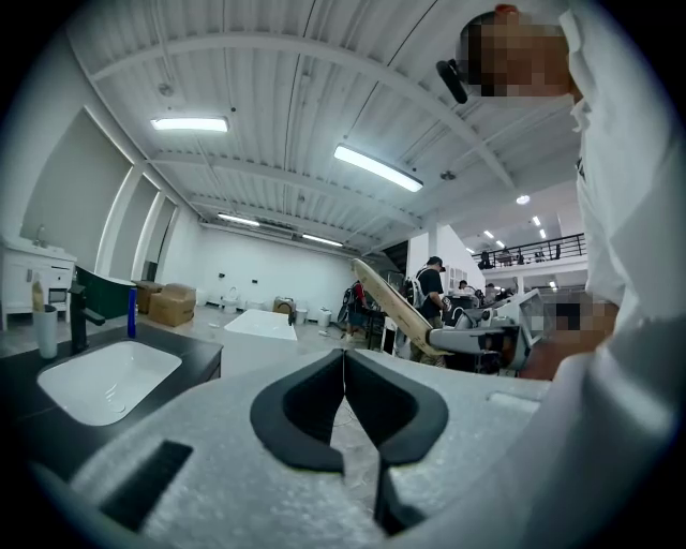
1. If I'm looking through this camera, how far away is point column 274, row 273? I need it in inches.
200.8 inches.
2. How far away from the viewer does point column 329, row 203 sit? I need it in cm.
334.7 centimetres.
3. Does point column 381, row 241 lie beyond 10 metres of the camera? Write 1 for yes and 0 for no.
0
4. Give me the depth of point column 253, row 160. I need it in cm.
218.4 centimetres.
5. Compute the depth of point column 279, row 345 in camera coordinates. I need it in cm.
151.5 centimetres.
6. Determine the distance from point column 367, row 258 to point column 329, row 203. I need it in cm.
266.7 centimetres.
